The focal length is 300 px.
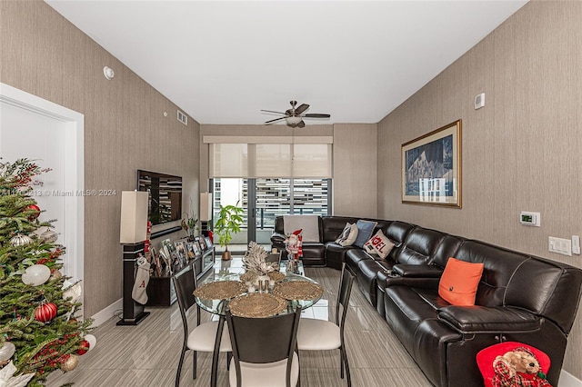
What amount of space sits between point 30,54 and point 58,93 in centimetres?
36

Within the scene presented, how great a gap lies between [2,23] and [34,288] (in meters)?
1.93

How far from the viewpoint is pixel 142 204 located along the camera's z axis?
3377 mm

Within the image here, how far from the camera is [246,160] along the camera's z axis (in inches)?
267

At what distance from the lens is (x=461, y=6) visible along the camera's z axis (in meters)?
2.51

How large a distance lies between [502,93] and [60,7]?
4.00 meters

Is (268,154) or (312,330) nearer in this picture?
(312,330)

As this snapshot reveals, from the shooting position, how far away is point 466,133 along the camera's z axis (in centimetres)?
337

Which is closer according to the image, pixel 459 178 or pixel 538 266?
pixel 538 266

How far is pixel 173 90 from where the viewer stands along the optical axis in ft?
15.0

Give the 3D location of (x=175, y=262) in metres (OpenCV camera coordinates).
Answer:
(-1.65, 0.98, 4.30)

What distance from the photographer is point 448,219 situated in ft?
12.4

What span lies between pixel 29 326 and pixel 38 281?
0.83ft

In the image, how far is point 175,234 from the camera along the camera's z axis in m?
5.24

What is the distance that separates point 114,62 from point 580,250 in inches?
184

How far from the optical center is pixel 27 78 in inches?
92.7

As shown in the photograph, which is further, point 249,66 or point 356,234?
point 356,234

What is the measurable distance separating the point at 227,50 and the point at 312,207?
4352 millimetres

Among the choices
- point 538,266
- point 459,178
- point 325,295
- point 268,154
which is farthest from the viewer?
point 268,154

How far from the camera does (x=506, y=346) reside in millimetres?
1876

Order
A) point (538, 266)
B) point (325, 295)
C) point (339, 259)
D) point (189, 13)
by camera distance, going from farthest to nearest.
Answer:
point (339, 259), point (325, 295), point (189, 13), point (538, 266)

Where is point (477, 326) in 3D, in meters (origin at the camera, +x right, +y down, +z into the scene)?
(1.22, 0.87, 1.96)

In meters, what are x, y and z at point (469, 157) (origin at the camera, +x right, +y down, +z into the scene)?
(1.98, -0.40, 3.34)
